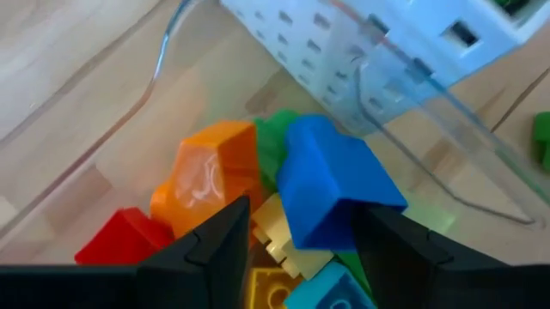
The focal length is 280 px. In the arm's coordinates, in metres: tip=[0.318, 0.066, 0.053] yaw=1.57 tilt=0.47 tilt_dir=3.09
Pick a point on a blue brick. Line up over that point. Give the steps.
Blue brick: at (331, 190)
Where the gripper would land: (303, 205)
Error right in the picture ≈ 0.008 m
Error up in the picture ≈ 0.006 m
Picture right, in the arm's axes = (cos(yaw), sin(yaw)) = (cos(1.57), sin(1.57)) = (0.001, 1.000)
Picture up, in the arm's axes = (-sin(yaw), cos(yaw)) = (-1.000, 0.001)
Move = error right * picture right + error up * picture up = 0.008 * (0.001, 1.000) + 0.006 * (-1.000, 0.001) = (-0.006, 0.008) m
Target = tip + move = (0.318, 0.066) + (-0.006, 0.008) = (0.312, 0.074) m
Length of the move = sqrt((-0.006)^2 + 0.008^2) = 0.010 m
Lined up already (within 0.02 m)? 0.010 < 0.02, so yes
